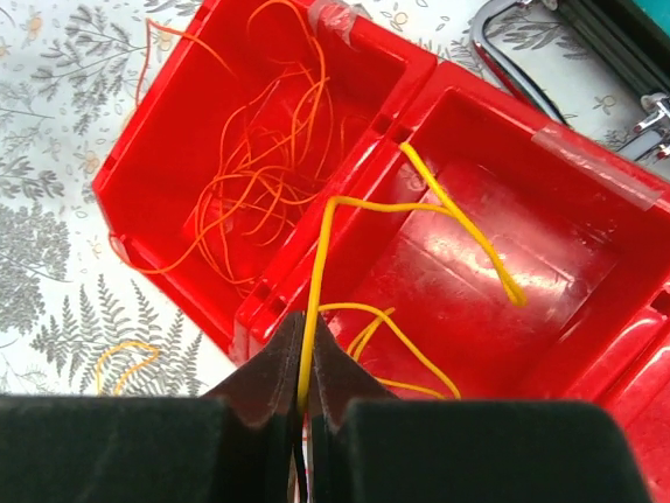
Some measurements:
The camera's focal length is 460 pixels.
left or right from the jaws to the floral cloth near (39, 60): left
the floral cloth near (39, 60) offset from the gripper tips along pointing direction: 0.29 m
